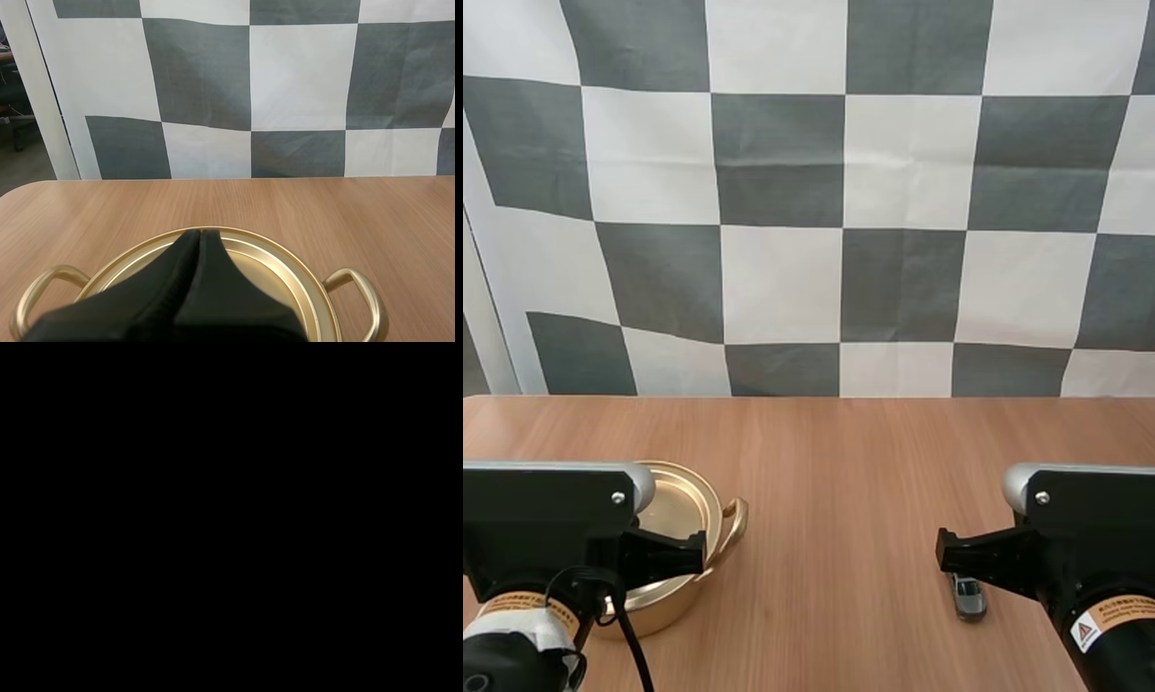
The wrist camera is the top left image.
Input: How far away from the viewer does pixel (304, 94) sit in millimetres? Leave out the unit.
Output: 433
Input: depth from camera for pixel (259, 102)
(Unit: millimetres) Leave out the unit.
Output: 437
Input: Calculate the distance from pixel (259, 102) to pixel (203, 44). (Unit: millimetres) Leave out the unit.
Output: 121
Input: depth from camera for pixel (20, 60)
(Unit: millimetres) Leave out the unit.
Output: 440
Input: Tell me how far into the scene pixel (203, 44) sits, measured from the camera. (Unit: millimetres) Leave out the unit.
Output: 413
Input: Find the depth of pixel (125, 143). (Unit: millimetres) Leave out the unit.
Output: 496
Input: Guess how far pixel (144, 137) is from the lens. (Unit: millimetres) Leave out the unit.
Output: 484
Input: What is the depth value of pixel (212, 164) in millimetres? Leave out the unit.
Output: 476
